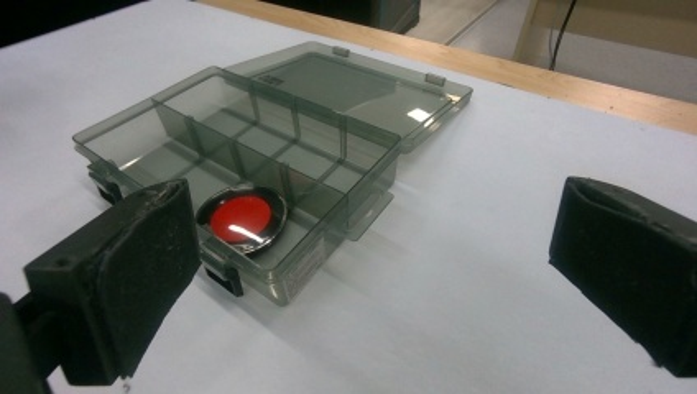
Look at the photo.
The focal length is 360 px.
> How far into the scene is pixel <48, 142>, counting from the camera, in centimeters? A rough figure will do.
32
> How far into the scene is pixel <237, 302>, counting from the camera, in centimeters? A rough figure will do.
21
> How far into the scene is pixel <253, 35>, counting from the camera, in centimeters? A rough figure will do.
48
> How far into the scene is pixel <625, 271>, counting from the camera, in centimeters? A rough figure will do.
7
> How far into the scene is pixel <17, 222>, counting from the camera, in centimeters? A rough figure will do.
25
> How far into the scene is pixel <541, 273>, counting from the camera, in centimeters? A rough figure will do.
21
